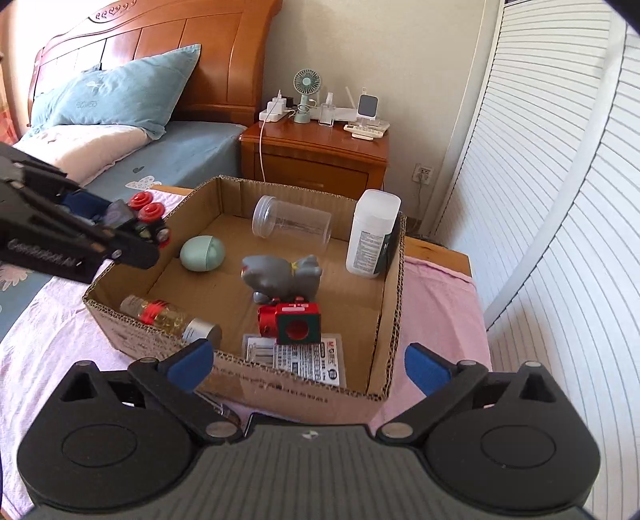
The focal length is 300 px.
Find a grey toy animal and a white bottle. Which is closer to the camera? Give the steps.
Grey toy animal: pixel (282, 276), depth ≈ 26.8 cm
White bottle: pixel (372, 234), depth ≈ 30.1 cm
Compare the depths: 26.8 < 30.1
Closer: grey toy animal
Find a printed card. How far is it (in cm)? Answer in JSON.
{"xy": [308, 358], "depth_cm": 24.4}
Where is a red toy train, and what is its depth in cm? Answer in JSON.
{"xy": [290, 325], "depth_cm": 23.1}
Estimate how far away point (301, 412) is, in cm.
20.6
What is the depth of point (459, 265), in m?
0.402
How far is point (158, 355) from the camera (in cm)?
21.1
